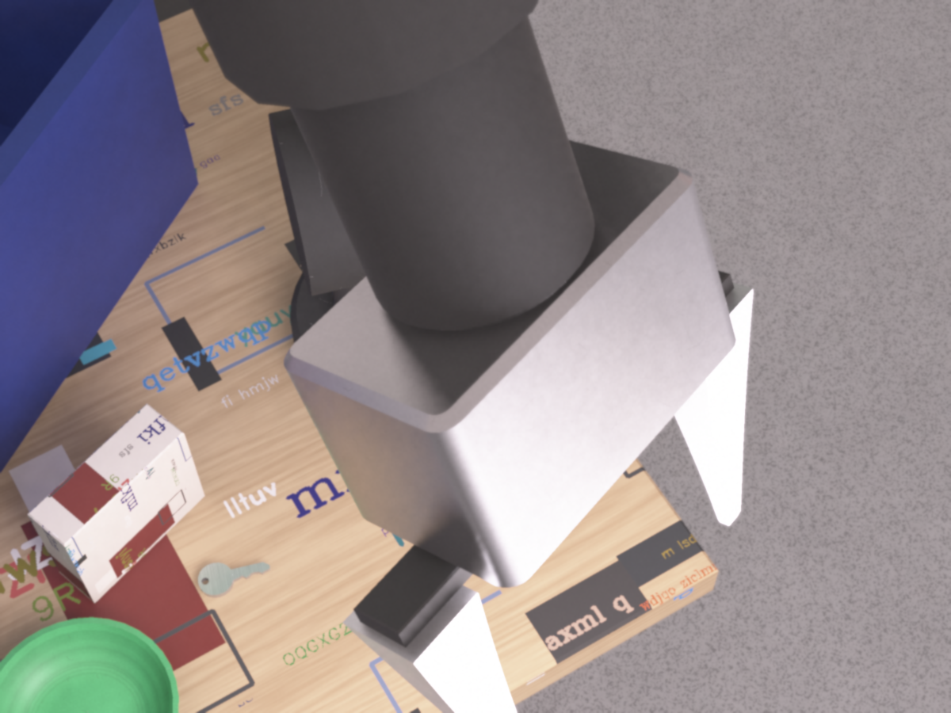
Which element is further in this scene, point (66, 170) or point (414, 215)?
point (66, 170)

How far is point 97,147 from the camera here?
87.5cm

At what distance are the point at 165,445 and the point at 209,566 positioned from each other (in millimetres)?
80

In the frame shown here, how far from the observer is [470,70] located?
322 millimetres

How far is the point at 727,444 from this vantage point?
468 millimetres

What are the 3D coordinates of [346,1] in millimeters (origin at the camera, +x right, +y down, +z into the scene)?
(-23, -64, 296)

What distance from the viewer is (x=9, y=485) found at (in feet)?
2.97

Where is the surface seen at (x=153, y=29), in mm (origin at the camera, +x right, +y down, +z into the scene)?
(-172, -175, 884)

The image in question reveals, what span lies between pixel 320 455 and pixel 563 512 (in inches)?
21.45

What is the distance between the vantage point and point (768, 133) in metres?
1.83

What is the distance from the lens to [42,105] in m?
0.82

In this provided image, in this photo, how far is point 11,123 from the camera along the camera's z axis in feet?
3.36

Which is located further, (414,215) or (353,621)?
(353,621)

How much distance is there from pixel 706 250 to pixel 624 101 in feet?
4.88

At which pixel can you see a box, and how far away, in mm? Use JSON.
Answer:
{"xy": [119, 503], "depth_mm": 827}

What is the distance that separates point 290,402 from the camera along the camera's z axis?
36.70 inches

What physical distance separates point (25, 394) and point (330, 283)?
0.683ft

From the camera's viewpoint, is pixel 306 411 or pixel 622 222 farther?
pixel 306 411
